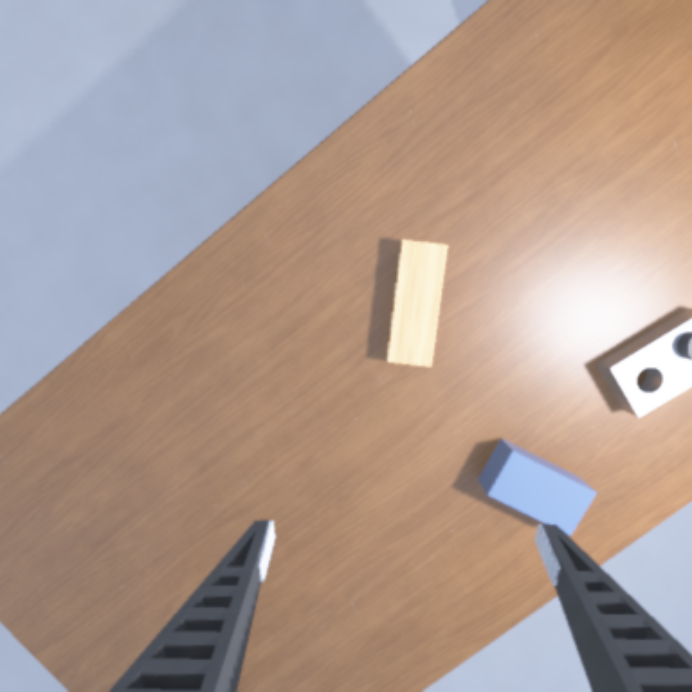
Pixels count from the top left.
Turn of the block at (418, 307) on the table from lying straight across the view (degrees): 84°
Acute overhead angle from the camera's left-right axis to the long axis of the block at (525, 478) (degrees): 27°
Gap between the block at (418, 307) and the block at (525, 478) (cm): 11.0 cm
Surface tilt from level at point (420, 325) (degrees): 0°
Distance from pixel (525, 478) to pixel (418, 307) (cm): 19.3 cm
